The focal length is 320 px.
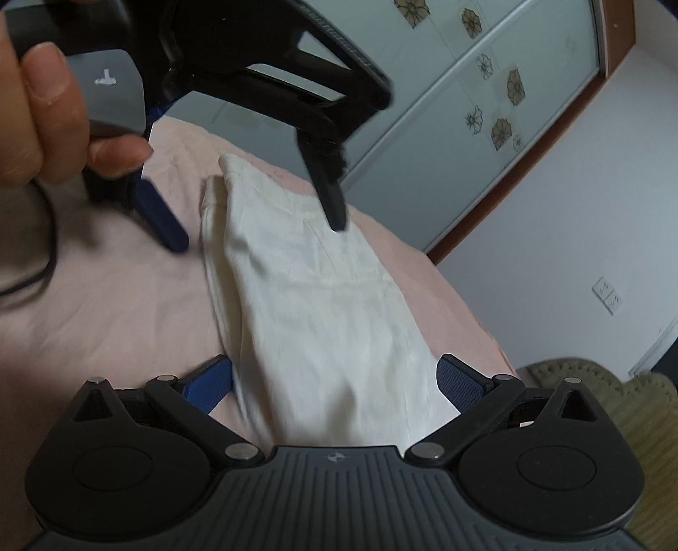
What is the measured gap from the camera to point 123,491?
4.0 centimetres

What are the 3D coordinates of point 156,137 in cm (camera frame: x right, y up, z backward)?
(-18.4, 15.0, -25.3)

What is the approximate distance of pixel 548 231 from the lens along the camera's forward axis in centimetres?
127.0

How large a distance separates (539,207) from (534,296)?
17.61 inches

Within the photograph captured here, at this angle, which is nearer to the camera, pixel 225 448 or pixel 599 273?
pixel 225 448

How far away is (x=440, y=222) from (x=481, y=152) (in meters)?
0.404

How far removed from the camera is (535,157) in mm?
1301

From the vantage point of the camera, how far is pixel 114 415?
5.8cm

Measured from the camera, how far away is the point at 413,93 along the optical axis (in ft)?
2.659

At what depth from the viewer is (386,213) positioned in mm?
1208

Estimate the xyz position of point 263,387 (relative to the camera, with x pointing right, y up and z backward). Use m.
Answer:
(-0.033, -0.044, -0.129)

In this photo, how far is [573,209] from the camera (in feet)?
3.926

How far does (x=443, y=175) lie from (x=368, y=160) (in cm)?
40.9

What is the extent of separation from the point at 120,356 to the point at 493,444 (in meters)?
0.132

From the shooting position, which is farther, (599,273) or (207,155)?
(599,273)

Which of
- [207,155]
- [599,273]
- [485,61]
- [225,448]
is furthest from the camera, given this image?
[599,273]

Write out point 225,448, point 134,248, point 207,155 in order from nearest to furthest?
1. point 225,448
2. point 134,248
3. point 207,155

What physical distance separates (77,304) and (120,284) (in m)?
0.028

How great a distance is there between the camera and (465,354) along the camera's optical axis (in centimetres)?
46.1

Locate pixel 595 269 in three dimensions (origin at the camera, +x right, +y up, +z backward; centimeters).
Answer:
(118.5, 7.9, -110.4)

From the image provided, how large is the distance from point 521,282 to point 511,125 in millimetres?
731

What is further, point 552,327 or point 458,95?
point 552,327

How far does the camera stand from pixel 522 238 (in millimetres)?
1351
